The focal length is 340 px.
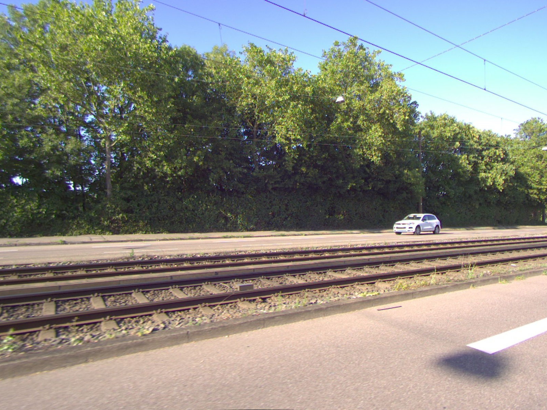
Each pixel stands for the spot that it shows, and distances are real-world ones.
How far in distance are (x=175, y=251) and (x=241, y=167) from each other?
16897 mm

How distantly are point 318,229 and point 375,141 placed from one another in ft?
29.7

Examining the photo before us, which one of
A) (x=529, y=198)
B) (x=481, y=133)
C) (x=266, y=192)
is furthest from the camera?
(x=529, y=198)

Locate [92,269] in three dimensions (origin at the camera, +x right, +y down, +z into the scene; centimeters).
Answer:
(-451, 153, 819)

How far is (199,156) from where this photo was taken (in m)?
23.7

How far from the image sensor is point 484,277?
7.30 meters

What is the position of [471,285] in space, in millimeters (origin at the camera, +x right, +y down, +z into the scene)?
(3952, 1559, 6872)

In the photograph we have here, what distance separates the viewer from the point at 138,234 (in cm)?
2123

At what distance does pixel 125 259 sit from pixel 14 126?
1833 centimetres

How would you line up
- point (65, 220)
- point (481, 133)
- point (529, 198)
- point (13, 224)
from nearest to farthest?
point (13, 224) → point (65, 220) → point (481, 133) → point (529, 198)

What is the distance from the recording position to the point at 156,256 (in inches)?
388

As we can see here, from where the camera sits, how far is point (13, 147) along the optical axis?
2012 cm

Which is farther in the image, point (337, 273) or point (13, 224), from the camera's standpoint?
point (13, 224)

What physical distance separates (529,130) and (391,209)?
39532mm

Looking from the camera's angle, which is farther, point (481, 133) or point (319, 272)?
point (481, 133)

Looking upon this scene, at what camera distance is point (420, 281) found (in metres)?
6.48

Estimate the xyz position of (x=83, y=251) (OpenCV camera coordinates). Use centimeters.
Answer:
(-702, 165, 1215)

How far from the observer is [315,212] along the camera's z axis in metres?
33.0

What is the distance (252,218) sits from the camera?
2874cm

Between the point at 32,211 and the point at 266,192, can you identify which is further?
the point at 266,192

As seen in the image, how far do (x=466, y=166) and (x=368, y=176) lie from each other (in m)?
20.8

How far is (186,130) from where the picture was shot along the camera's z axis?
24.0m

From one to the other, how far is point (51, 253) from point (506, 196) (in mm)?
61618
